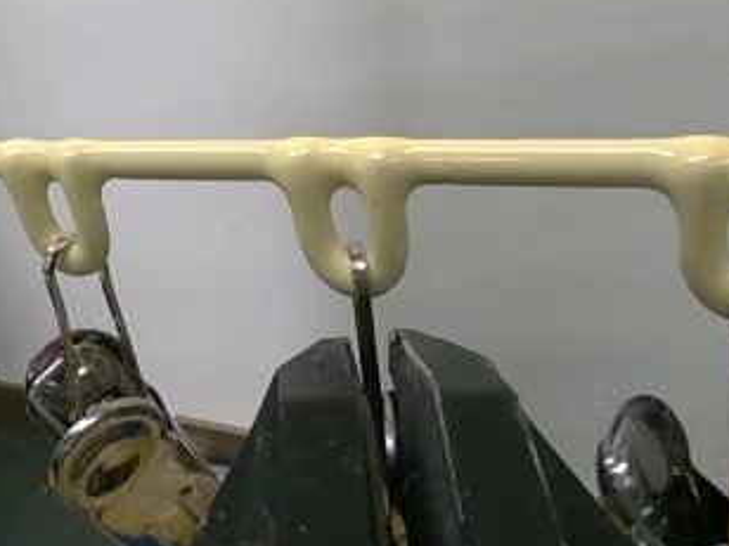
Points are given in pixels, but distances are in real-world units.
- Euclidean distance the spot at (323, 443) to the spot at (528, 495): 1.7 centimeters.
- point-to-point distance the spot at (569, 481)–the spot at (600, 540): 0.6 centimeters.
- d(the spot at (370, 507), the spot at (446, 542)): 0.6 centimeters.
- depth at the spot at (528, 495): 7.4 centimeters.
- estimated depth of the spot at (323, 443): 7.7 centimeters.
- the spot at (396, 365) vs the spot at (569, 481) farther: The spot at (396, 365).
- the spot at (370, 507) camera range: 7.1 centimeters.
